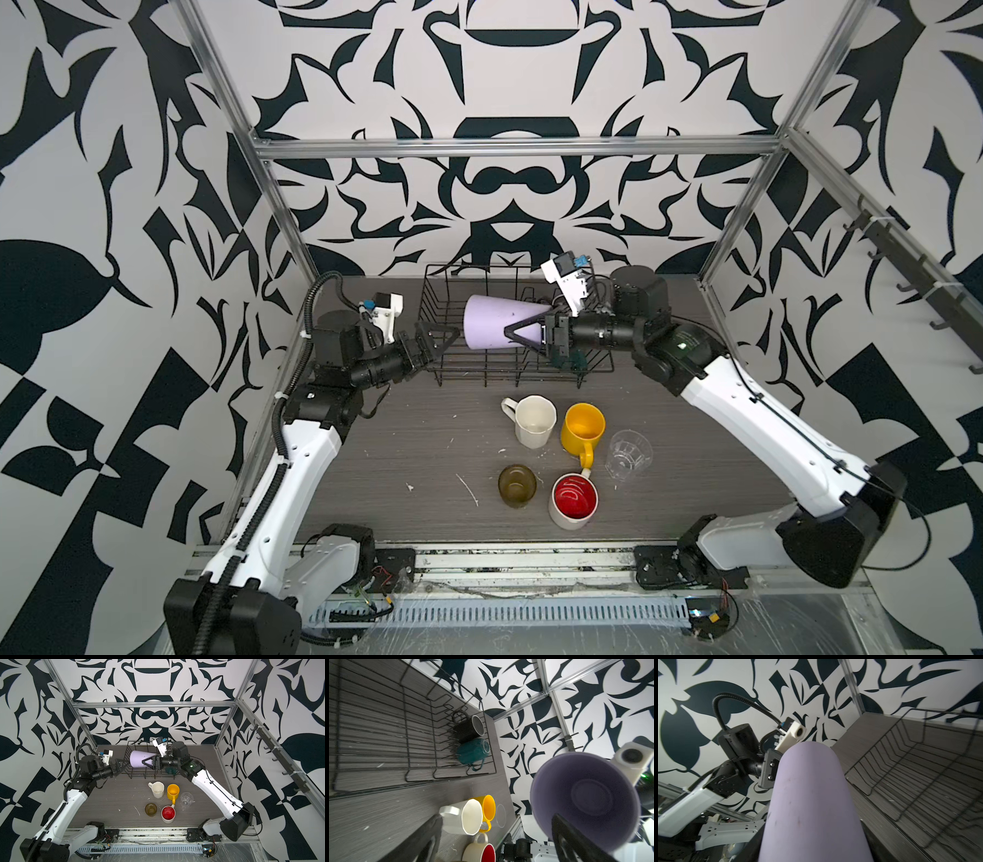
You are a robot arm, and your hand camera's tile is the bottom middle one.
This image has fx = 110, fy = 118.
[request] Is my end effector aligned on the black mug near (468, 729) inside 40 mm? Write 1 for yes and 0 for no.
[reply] 0
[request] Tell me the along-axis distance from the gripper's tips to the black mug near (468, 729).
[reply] about 36.3 cm
